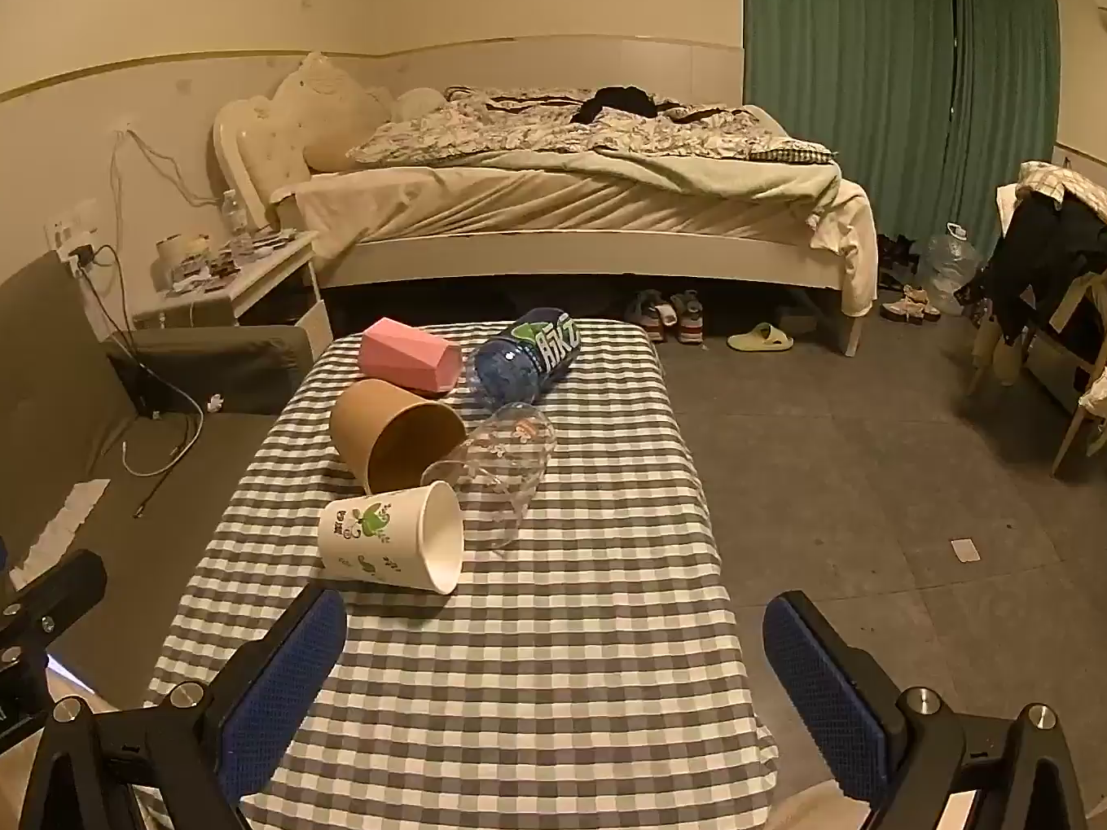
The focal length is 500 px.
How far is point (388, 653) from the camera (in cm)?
27.7
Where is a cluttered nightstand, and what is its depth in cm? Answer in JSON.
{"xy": [287, 286], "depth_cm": 128.0}
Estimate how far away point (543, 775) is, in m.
0.22
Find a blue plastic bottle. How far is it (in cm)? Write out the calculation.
Location: (518, 363)
Edges: (506, 329), (548, 389)
Apparent size = √((548 − 506)² + (389 − 329)²) = 73 px
True size ≈ 6.7 cm
Depth = focal length × true size / apparent size = 500 × 6.7 / 73 = 45.9 cm
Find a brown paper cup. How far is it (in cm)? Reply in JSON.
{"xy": [392, 458], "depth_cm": 36.9}
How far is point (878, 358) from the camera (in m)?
1.57
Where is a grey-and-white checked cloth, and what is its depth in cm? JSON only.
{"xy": [550, 738], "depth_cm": 23.8}
